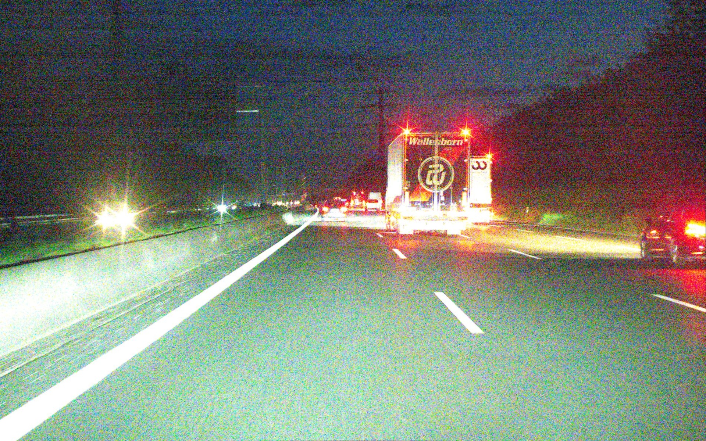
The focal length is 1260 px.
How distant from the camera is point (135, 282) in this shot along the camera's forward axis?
19255 millimetres

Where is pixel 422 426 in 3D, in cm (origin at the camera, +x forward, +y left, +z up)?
(870, -49, -145)

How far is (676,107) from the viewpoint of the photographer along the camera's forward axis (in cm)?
7777

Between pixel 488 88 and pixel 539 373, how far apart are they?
35066 millimetres

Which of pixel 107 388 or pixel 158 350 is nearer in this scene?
pixel 107 388

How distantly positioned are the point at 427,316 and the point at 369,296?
3.24 meters

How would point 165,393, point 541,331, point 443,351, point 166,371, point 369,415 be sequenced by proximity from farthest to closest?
point 541,331 → point 443,351 → point 166,371 → point 165,393 → point 369,415

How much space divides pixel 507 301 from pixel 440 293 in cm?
185

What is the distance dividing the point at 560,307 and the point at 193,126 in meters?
62.3

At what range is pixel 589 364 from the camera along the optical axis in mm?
11931

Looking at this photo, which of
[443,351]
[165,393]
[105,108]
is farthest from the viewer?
[105,108]

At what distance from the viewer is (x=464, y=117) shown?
4590cm

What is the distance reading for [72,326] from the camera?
47.5ft

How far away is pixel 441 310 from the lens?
58.0ft

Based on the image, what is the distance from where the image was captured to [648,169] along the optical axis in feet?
262

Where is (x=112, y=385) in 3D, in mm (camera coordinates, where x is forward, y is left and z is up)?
(10501, 1983, -1401)

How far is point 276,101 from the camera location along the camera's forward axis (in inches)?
3067

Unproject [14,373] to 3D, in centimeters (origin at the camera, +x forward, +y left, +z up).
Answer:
(1115, 298, -138)

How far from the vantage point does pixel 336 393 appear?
10.1 metres

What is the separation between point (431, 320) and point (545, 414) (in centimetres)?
688

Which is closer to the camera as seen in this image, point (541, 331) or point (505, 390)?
point (505, 390)

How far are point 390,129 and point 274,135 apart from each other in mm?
32429

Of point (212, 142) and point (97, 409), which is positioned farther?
point (212, 142)
